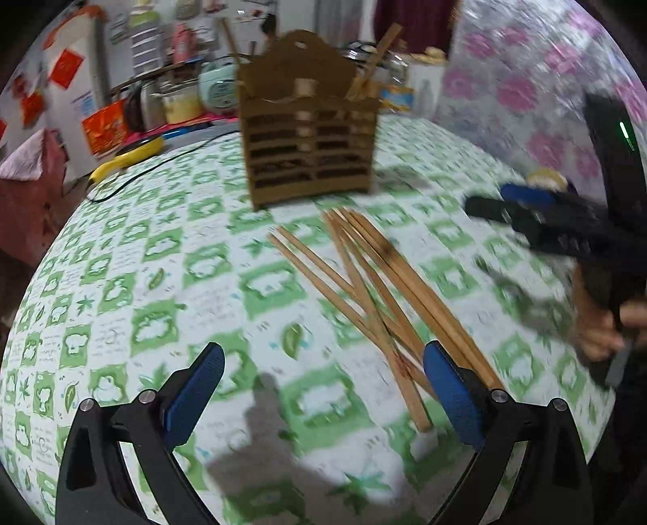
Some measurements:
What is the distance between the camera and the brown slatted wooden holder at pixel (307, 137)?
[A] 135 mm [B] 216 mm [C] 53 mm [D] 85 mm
B

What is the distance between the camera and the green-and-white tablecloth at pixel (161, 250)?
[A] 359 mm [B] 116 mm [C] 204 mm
C

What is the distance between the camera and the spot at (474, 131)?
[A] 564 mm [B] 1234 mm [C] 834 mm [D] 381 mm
A

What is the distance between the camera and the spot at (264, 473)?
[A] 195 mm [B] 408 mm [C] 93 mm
C

